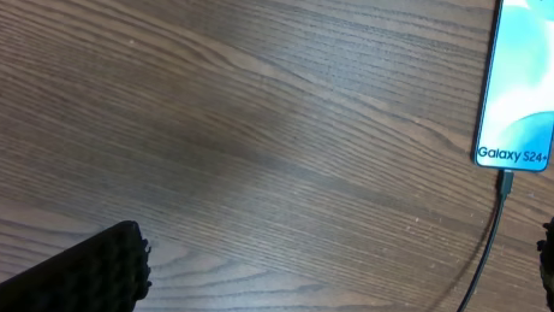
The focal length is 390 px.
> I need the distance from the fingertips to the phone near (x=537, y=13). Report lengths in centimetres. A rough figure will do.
32 cm
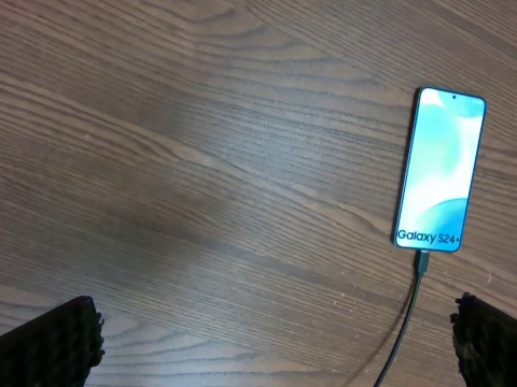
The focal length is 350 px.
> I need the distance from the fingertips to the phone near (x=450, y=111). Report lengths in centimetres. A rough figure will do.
32 cm
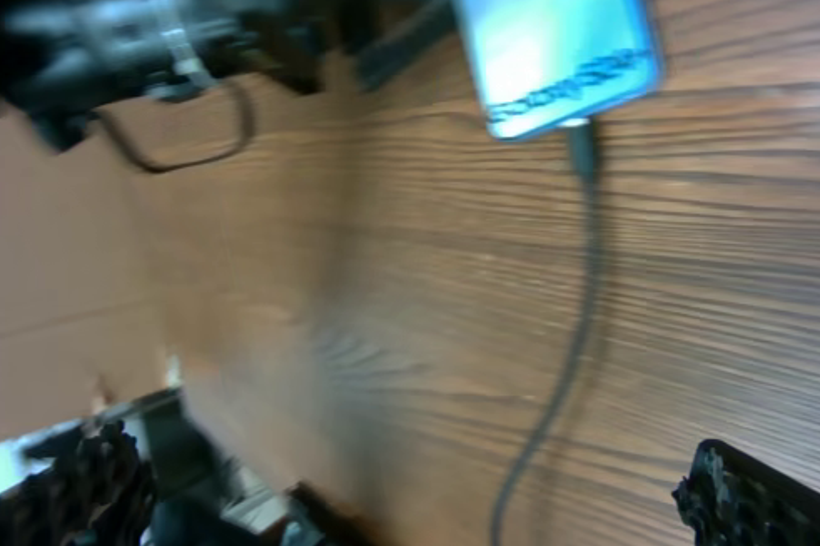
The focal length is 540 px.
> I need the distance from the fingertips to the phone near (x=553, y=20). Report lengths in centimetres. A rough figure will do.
20 cm
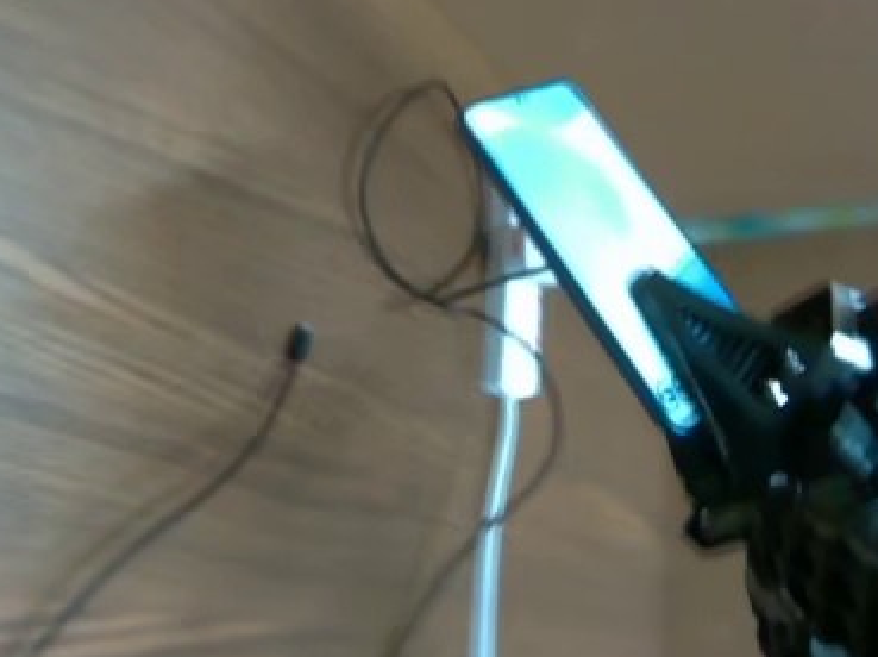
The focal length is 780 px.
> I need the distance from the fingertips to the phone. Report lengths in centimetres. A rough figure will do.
26 cm
